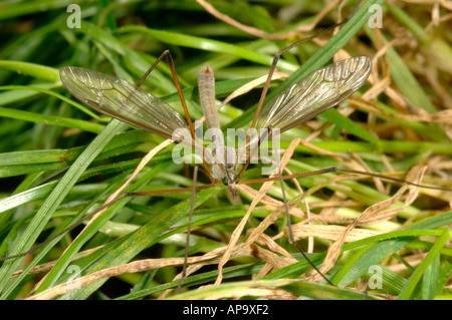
[request] For this image, determine the depth of the crane fly at (172, 121). No need to be exact. Reply in plain English.
[reply] About 9 centimetres.
